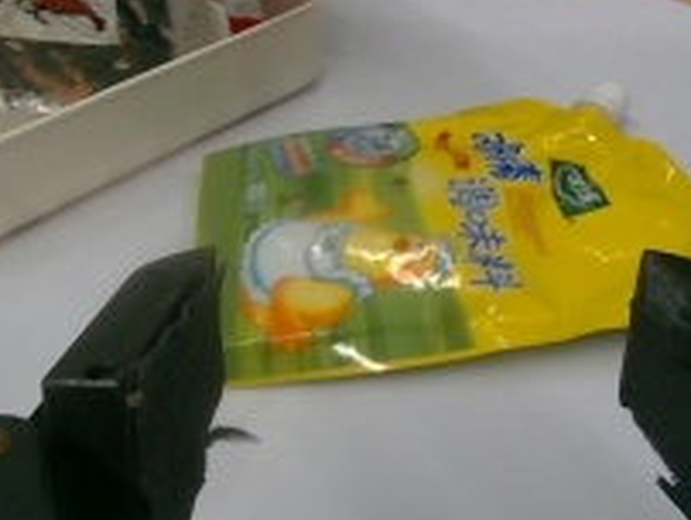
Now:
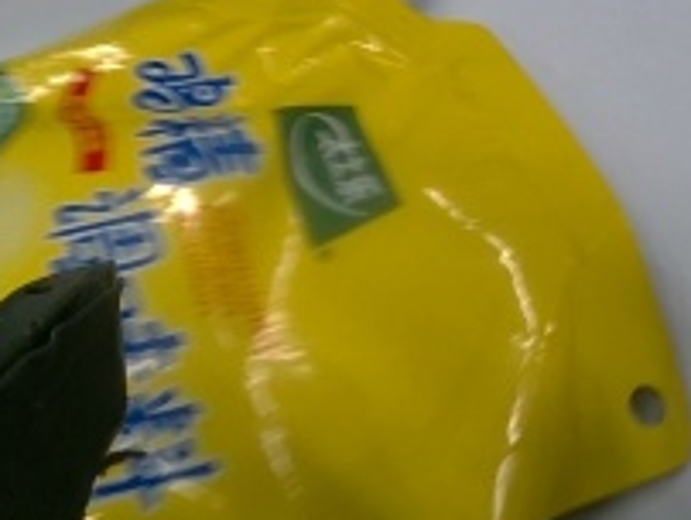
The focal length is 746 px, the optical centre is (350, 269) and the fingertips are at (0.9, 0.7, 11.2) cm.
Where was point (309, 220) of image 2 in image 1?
[564, 206]
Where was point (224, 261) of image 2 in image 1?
[525, 213]
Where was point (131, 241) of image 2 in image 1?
[485, 196]
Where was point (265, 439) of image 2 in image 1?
[545, 279]
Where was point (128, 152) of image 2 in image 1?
[479, 164]
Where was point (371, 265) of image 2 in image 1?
[594, 227]
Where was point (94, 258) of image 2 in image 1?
[469, 200]
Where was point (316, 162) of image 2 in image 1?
[566, 185]
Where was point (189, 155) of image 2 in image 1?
[509, 169]
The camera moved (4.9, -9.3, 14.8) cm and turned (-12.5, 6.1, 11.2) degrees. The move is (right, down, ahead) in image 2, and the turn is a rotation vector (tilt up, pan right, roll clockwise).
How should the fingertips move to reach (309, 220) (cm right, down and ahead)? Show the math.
In image 1: (564, 206)
Lens distortion: small
Without the rotation = (564, 206) rotated by (12.5, -6.1, -11.2) degrees = (456, 6)
Parallax in y = 6 - 220 = -214 px
Pixels from centre = 6 - 269 = -263 px
Depth = (focal length * move down - pixels from centre * move ahead) / parallax = (746 * (-9.3) - (-263) * 14.8) / (-214) = (-6937.8 - (-3892.4)) / (-214) = -3045.4 / (-214) = 14.2 cm
Right of the camera = (x - centre x) * depth / focal length = (309 - 350) * 14.2 / 746 = -0.8 cm
Down from the camera = (y - centre y) * depth / focal length = (220 - 269) * 14.2 / 746 = -0.9 cm
From the fingertips = (right, down, depth) - fingertips = (-0.8, -0.9, 14.2) - (0.9, 0.7, 11.2) = (-1.7, -1.6, 3.0) cm
If I closed now, would that point be between the fingertips? no
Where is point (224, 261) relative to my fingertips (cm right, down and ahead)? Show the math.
In image 1: (525, 213)
Lens distortion: small
Without the rotation = (525, 213) rotated by (12.5, -6.1, -11.2) degrees = (418, 21)
Parallax in y = 21 - 261 = -240 px
Pixels from centre = 21 - 269 = -248 px
Depth = (focal length * move down - pixels from centre * move ahead) / parallax = (746 * (-9.3) - (-248) * 14.8) / (-240) = (-6937.8 - (-3670.4)) / (-240) = -3267.4 / (-240) = 13.6 cm
Right of the camera = (x - centre x) * depth / focal length = (224 - 350) * 13.6 / 746 = -2.3 cm
Down from the camera = (y - centre y) * depth / focal length = (261 - 269) * 13.6 / 746 = -0.1 cm
From the fingertips = (right, down, depth) - fingertips = (-2.3, -0.1, 13.6) - (0.9, 0.7, 11.2) = (-3.2, -0.8, 2.4) cm
If I closed now, would that point be between the fingertips? no
